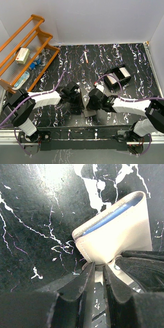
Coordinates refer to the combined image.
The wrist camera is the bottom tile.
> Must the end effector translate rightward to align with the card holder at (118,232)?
Yes.
